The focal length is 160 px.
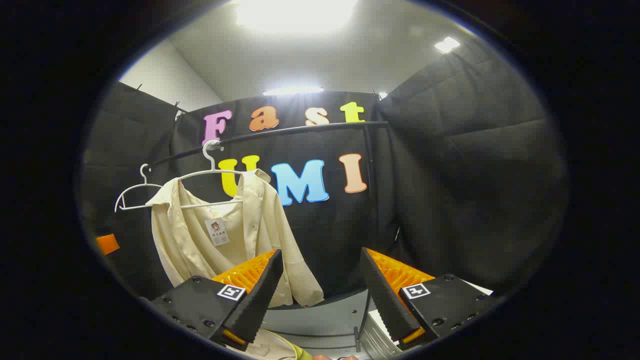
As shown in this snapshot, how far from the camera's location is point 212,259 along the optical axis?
31.7cm

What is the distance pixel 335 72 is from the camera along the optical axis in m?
1.894

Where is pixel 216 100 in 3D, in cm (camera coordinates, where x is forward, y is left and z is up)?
(213.0, 198.1, 179.1)

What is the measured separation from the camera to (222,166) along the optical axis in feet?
3.138

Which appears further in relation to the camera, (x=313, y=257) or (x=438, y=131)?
(x=313, y=257)

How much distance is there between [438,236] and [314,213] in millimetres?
765

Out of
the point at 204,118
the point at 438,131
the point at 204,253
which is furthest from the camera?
the point at 204,118

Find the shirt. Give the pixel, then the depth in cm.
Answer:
(225, 235), 36.7 cm

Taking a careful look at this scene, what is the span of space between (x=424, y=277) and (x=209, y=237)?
466mm

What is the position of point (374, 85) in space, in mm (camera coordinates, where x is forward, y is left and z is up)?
(2211, -959, 1987)

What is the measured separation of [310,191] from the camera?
1.013 meters

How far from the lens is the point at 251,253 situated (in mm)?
358

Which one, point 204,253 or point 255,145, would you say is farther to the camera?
point 255,145

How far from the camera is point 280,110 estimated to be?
1049mm

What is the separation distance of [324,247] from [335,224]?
205 mm

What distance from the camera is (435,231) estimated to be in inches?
24.71

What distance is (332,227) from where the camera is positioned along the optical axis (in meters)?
1.041

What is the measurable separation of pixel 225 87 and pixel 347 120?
2.506 meters
